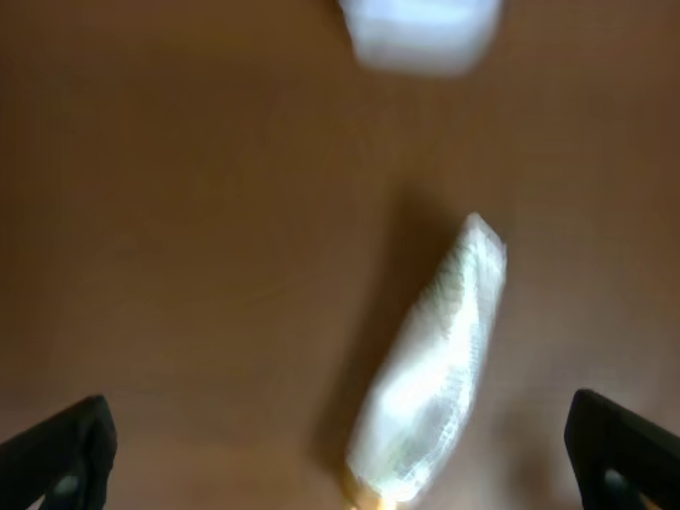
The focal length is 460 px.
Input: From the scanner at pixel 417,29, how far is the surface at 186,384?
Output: The direct distance between the scanner at pixel 417,29 and the surface at 186,384 works out to 11.3 inches.
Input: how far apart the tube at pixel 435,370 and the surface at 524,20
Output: In the real scene, the tube at pixel 435,370 and the surface at 524,20 are separated by 10.0 inches, point to point.
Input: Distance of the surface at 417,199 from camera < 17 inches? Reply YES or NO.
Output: YES
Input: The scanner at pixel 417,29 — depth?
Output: The distance between the lens and the scanner at pixel 417,29 is 12.3 inches.
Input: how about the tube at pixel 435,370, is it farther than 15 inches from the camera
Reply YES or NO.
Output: NO
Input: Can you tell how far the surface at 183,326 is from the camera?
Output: From the lens, the surface at 183,326 is about 12.1 inches away.
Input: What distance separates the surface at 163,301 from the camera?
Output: From where the picture was taken, the surface at 163,301 is about 12.0 inches away.
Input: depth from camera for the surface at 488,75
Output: From the viewpoint of this photo, the surface at 488,75 is 12.7 inches away.
